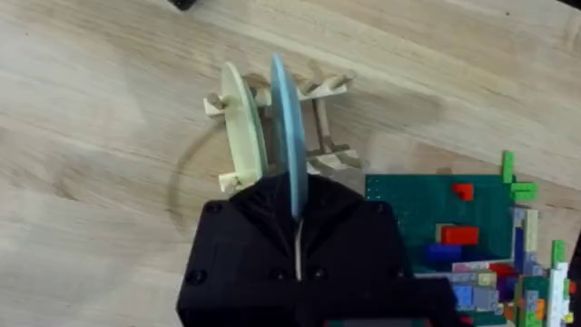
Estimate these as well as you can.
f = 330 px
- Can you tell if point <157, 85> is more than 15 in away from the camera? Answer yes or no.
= No
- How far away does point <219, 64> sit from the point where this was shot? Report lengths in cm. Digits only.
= 29.8
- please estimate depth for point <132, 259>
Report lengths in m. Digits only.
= 0.298
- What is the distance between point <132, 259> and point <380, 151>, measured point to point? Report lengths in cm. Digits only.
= 25.1
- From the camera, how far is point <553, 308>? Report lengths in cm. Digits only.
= 24.3
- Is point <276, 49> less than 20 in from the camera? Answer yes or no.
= Yes
